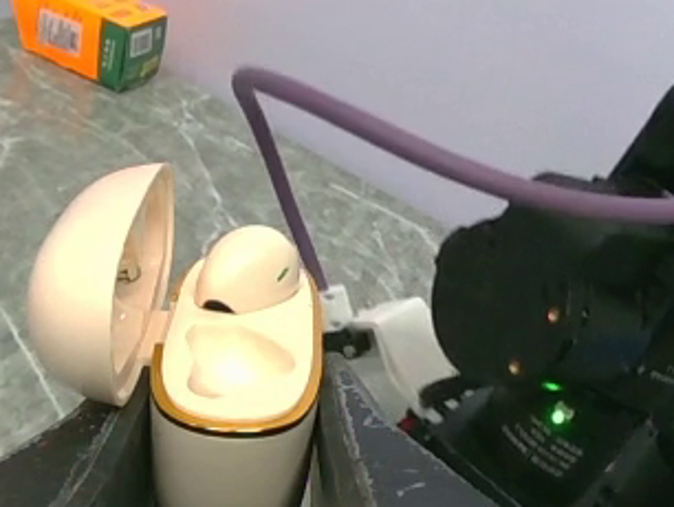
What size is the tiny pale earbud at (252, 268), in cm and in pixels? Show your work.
Physical size ≈ 1.5 cm
Opposite edges: (201, 268), (300, 268)
Size in pixels = 300 - 201 = 99 px
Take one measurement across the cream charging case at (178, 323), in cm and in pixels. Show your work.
Physical size ≈ 5.0 cm
Opposite edges: (81, 192), (302, 492)
Size in pixels = √((302 - 81)² + (492 - 192)²) = 373 px
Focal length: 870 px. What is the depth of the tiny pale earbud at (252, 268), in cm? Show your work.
Depth = focal length × physical size / size in pixels = 870 × 1.5 / 99 = 13.2 cm
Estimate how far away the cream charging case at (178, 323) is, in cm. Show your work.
Depth = focal length × physical size / size in pixels = 870 × 5.0 / 373 = 11.7 cm
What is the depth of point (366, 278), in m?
0.687
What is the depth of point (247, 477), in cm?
10.9
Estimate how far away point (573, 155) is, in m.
0.760
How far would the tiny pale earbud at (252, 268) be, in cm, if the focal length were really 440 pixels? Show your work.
Depth = focal length × physical size / size in pixels = 440 × 1.5 / 99 = 6.7 cm
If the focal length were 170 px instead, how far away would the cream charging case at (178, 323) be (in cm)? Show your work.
Depth = focal length × physical size / size in pixels = 170 × 5.0 / 373 = 2.3 cm
